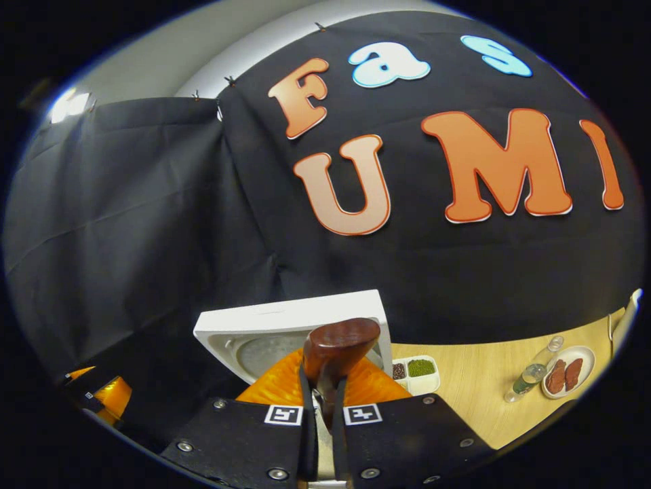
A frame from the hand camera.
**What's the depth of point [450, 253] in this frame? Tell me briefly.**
In this image, the depth of point [450, 253] is roughly 51.8 cm.

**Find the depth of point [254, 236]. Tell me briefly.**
From the lens, point [254, 236] is about 102.0 cm away.

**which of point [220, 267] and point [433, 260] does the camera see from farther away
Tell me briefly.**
Of point [220, 267] and point [433, 260], the more remote from the camera is point [220, 267].

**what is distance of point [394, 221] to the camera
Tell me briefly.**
Measured from the camera, point [394, 221] is 58.8 cm away.

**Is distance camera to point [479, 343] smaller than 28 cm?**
No.

